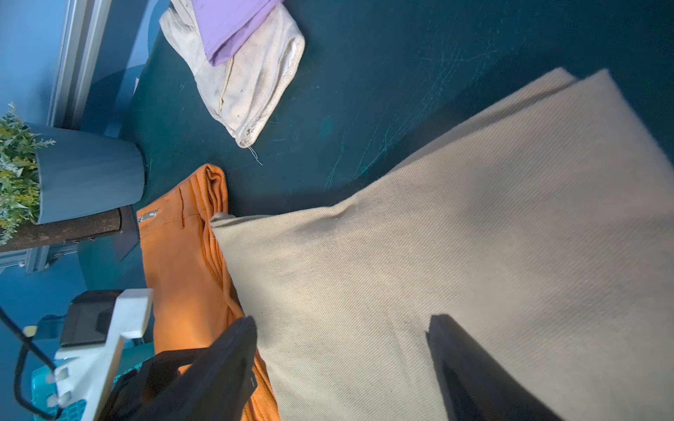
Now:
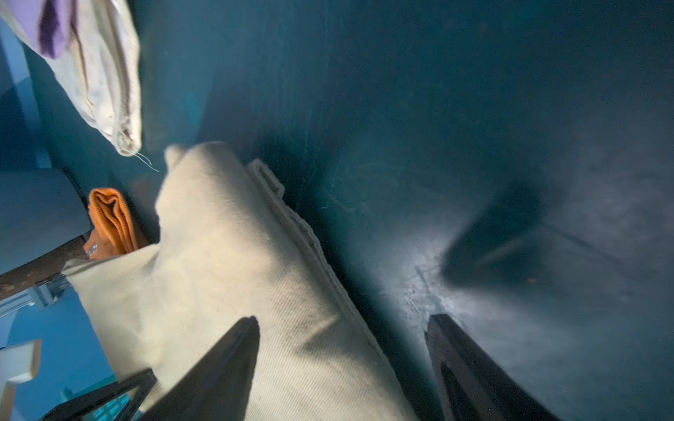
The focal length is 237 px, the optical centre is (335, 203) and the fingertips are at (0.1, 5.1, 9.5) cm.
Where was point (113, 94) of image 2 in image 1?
[256, 102]
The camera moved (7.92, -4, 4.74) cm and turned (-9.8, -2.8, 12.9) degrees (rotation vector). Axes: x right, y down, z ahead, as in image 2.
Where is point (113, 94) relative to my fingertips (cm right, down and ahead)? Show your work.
Match in image 1: (256, 102)
Lens distortion: small
Without the rotation = (256, 102) rotated by (9.8, 2.8, -12.9) degrees = (236, 74)
Shift in x = 236 − 113 = 123 px
Pixels from centre = 236 − 335 = -99 px
Depth = (focal length × move right − pixels from centre × move ahead) / shift = (237 × 7.92 − (-99) × 4.74) / 123 = (1877.04 − (-469.26)) / 123 = 2346.3 / 123 = 19.1 cm
Right of the camera ≈ -18.0 cm
Down from the camera ≈ -8.2 cm
From the fingertips = (right, down, depth) − fingertips = (-18.0, -8.2, 19.1) − (0.1, 5.1, 9.5) = (-18.1, -13.3, 9.6) cm
Between the fingers? no
